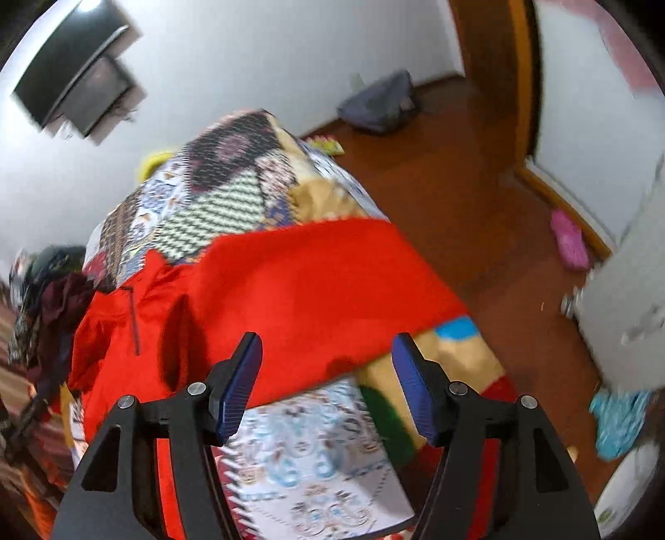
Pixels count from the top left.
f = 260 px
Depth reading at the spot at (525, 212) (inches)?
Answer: 28.8
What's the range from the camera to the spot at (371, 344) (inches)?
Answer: 7.2
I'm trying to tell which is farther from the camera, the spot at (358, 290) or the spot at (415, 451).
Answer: spot at (358, 290)
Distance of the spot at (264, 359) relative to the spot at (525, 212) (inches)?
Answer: 40.6
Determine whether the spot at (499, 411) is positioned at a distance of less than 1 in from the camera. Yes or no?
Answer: no
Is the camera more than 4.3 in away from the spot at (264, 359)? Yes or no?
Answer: yes
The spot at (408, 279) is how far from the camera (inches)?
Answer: 8.7
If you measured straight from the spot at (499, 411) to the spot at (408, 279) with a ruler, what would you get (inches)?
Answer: 6.6
